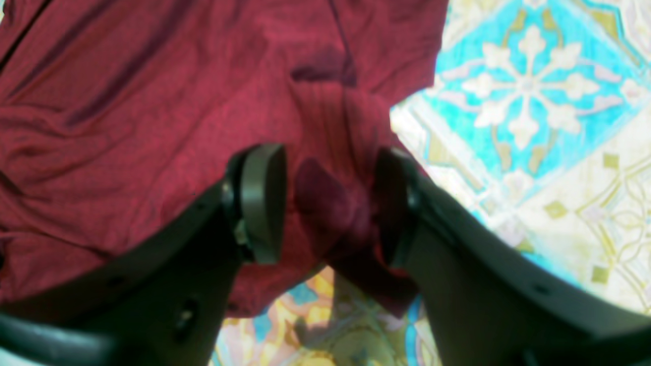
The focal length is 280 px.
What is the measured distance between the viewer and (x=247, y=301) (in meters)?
0.17

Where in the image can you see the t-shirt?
[127, 101]

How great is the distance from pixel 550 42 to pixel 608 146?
0.204ft

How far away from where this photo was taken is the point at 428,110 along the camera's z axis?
0.16 metres

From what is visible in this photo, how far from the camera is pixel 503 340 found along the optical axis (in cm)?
5.6

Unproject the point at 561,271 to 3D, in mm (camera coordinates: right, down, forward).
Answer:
(110, 41, 130)

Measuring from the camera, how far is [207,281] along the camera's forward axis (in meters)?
0.08

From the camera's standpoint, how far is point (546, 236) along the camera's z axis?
13.4cm

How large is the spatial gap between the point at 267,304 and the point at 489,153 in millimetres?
153

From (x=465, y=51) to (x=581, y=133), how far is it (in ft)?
0.24

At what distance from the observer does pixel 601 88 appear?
139mm

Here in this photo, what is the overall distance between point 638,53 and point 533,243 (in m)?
0.11

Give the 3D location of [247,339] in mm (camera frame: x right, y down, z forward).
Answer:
(-47, 94, 168)

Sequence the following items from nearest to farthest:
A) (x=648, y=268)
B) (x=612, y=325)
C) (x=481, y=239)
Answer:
(x=612, y=325) → (x=481, y=239) → (x=648, y=268)

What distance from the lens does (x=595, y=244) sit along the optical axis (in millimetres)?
128

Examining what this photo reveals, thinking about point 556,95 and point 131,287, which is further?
point 556,95

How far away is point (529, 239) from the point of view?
0.446 feet

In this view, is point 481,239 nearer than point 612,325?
No
